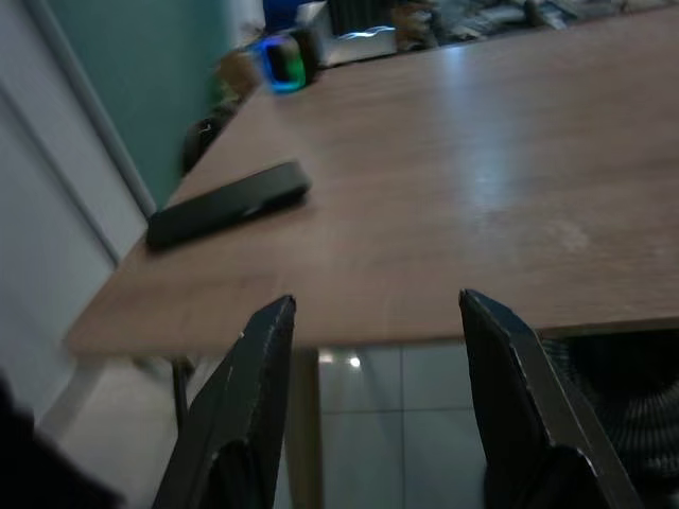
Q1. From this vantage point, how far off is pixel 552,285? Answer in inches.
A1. 9.4 in

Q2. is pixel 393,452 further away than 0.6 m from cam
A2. Yes

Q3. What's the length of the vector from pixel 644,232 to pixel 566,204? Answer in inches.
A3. 2.0 in

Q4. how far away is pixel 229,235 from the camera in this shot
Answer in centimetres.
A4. 34.8 cm

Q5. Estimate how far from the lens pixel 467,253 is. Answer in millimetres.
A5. 274 mm

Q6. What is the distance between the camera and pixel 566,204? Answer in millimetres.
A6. 296 mm

